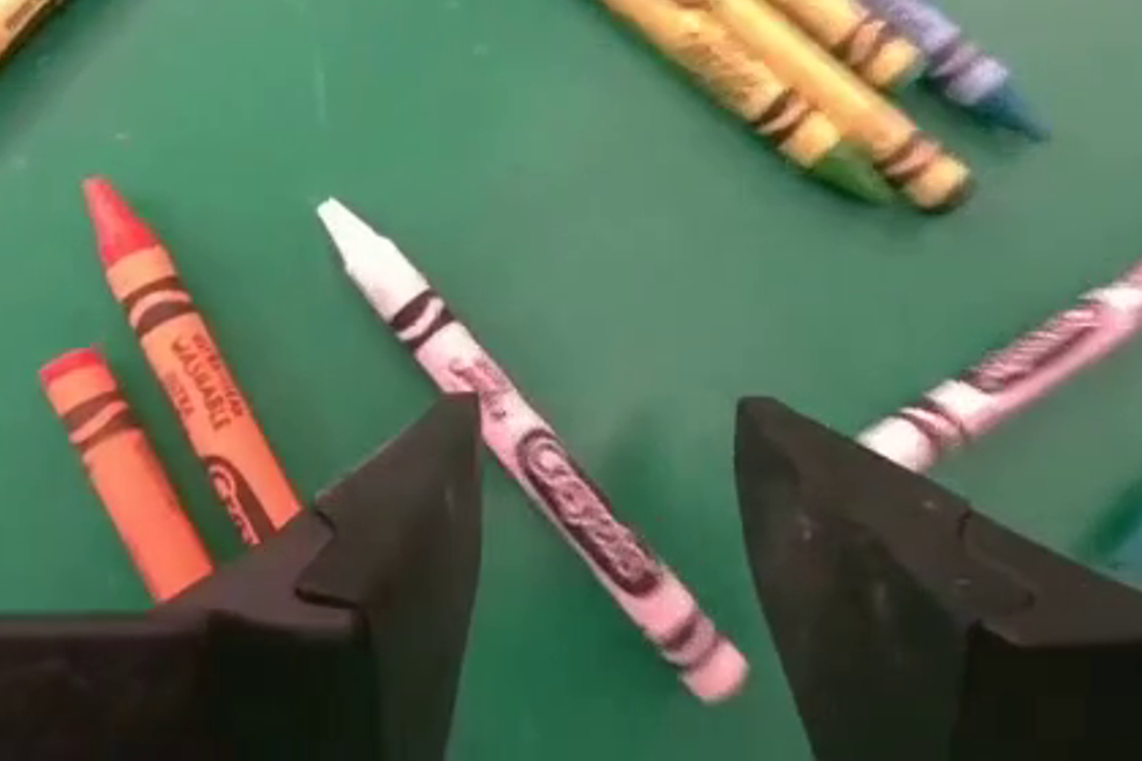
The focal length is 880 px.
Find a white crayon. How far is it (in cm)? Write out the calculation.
Position in the image: (643, 585)
Edges: (322, 204), (734, 693)
Span in pixels = √((734 - 322)² + (693 - 204)²) = 639 px
Actual span ≈ 9.4 cm
Distance from the camera = focal length × actual span / span in pixels = 880 × 9.4 / 639 = 12.9 cm
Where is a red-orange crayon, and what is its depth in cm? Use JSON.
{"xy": [110, 444], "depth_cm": 12.1}
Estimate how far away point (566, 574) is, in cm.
13.1
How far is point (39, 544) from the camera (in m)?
0.123
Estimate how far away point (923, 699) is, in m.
0.065
